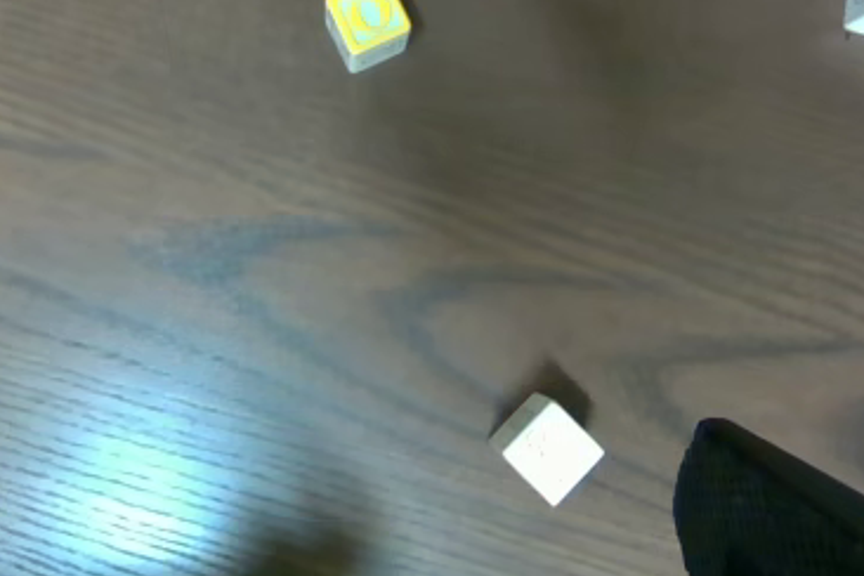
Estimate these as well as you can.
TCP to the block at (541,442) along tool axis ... 6.4 in
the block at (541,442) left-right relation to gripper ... right
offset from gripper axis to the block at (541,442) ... right 3.5 in, down 6.2 in
